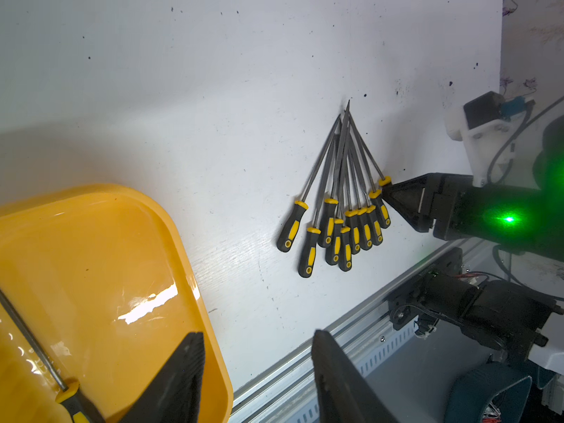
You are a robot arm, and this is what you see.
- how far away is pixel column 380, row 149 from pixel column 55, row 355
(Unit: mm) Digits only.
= 434
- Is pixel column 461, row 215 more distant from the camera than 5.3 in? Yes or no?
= Yes
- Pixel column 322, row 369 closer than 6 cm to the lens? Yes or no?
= No
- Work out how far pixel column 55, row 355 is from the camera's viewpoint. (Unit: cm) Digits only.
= 19.6
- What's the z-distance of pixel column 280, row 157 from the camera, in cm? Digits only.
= 27.9
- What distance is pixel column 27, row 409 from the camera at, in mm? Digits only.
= 179
